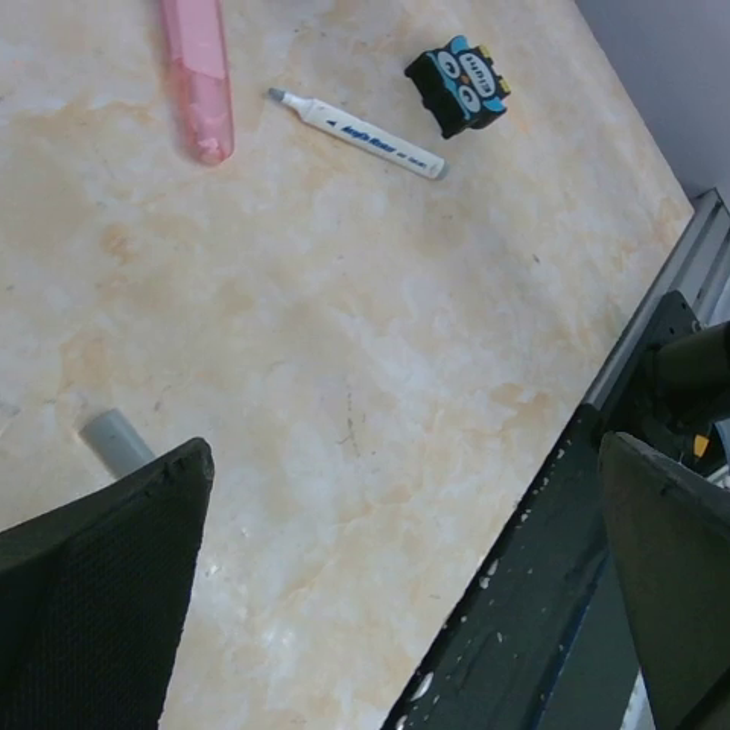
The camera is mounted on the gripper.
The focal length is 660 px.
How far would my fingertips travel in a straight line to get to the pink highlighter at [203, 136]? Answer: 18.7 cm
